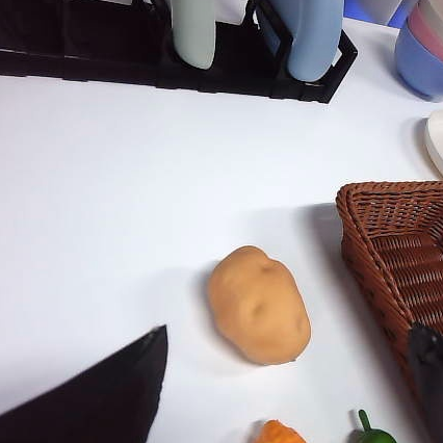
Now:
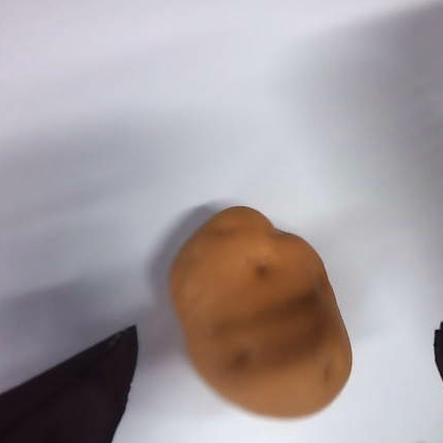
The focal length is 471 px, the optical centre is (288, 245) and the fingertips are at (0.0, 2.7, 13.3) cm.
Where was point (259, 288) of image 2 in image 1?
[263, 277]
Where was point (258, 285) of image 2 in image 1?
[262, 275]
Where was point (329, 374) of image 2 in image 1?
[299, 327]
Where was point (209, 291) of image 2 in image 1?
[238, 276]
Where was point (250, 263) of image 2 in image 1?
[258, 265]
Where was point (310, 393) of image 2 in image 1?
[290, 333]
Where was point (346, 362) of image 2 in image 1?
[308, 327]
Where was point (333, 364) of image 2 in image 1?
[301, 323]
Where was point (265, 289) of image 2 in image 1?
[266, 278]
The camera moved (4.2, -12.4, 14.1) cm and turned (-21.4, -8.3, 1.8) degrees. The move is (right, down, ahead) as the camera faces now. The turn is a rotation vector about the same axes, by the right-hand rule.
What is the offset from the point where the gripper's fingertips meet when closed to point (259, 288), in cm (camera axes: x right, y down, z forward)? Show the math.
In image 1: (263, 277)
Lens distortion: small
With the camera's turn undone = (263, 277) rotated by (21.4, 8.3, -1.8) degrees = (331, 96)
Parallax in y = 96 - 288 = -192 px
Pixels from centre = 96 - 245 = -149 px
Depth = (focal length × move down - pixels from centre × move ahead) / parallax = (471 × (-12.4) - (-149) × 14.1) / (-192) = (-5840.4 - (-2100.9)) / (-192) = -3739.5 / (-192) = 19.5 cm
Right of the camera = (x - centre x) × depth / focal length = (259 - 288) × 19.5 / 471 = -1.2 cm
Down from the camera = (y - centre y) × depth / focal length = (288 - 245) × 19.5 / 471 = 1.8 cm
Offset = (right, down, depth) - fingertips = (-1.2, 1.8, 19.5) - (0.0, 2.7, 13.3) = (-1.2, -0.9, 6.2) cm
Would closing now pinch that exact spot? no
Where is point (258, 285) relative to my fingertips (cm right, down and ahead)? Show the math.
In image 1: (262, 275)
Lens distortion: small
With the camera's turn undone = (262, 275) rotated by (21.4, 8.3, -1.8) degrees = (330, 93)
Parallax in y = 93 - 285 = -192 px
Pixels from centre = 93 - 245 = -152 px
Depth = (focal length × move down - pixels from centre × move ahead) / parallax = (471 × (-12.4) - (-152) × 14.1) / (-192) = (-5840.4 - (-2143.2)) / (-192) = -3697.2 / (-192) = 19.3 cm
Right of the camera = (x - centre x) × depth / focal length = (258 - 288) × 19.3 / 471 = -1.2 cm
Down from the camera = (y - centre y) × depth / focal length = (285 - 245) × 19.3 / 471 = 1.6 cm
Offset = (right, down, depth) - fingertips = (-1.2, 1.6, 19.3) - (0.0, 2.7, 13.3) = (-1.2, -1.1, 6.0) cm
Would closing now pinch that exact spot? no
